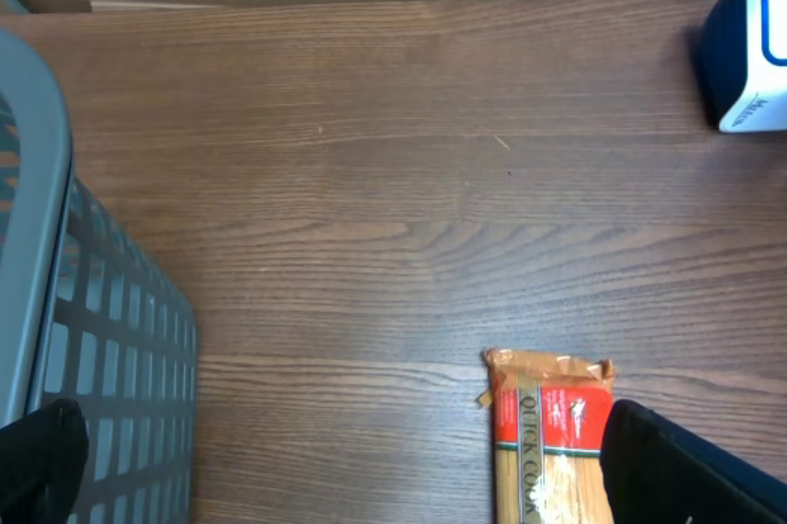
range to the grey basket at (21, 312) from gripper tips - 11 cm
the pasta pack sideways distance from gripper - right: 16 cm
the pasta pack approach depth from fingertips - 21 cm
